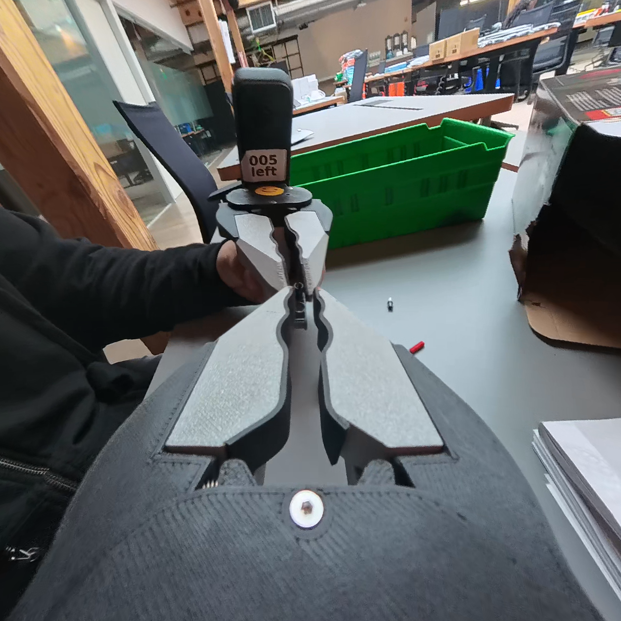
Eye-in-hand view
What depth would a depth sensor at the camera report for the surface at (100, 36) (cm)? -> ~341 cm
Can you estimate how far the surface at (457, 17) is from the surface at (142, 213) (cm)? -> ~606 cm
Which is nearer to us in this shot, the surface at (356, 292) or the surface at (126, 74)? -> the surface at (356, 292)
From this vantage point, how far off is the surface at (531, 171) (cm)? -> ~30 cm
Give the depth of the surface at (142, 213) relative to the camera. Measure in cm. -> ~383 cm
For the surface at (457, 17) and the surface at (395, 309), which is farther from the camera? -> the surface at (457, 17)
